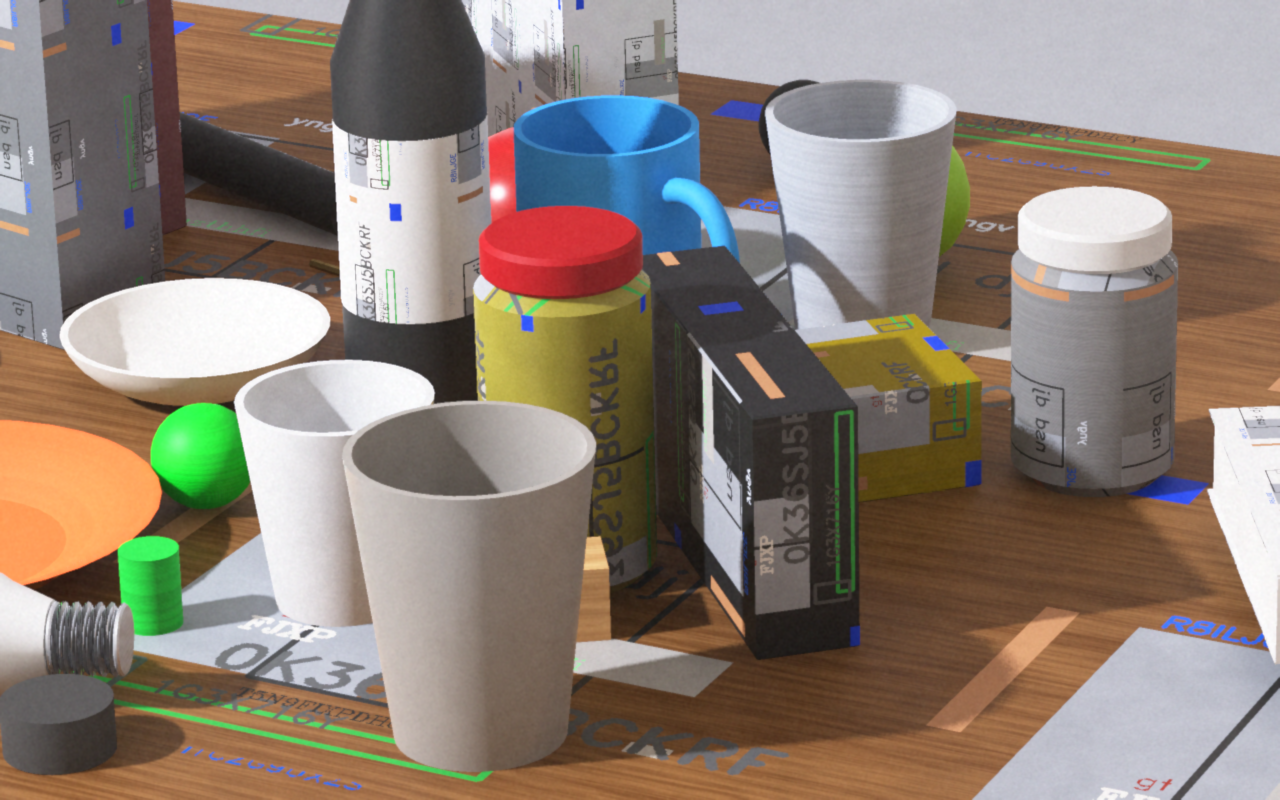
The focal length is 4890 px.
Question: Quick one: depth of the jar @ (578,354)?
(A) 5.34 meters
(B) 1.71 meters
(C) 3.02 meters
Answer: (B)

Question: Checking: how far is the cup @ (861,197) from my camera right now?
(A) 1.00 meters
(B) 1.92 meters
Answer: (B)

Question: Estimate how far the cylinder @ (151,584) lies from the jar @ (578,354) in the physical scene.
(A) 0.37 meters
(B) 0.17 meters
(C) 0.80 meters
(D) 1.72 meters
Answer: (B)

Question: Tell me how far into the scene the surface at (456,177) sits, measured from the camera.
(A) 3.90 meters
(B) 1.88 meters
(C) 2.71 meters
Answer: (B)

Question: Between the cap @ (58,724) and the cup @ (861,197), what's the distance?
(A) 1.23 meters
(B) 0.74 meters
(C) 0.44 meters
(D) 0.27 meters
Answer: (C)

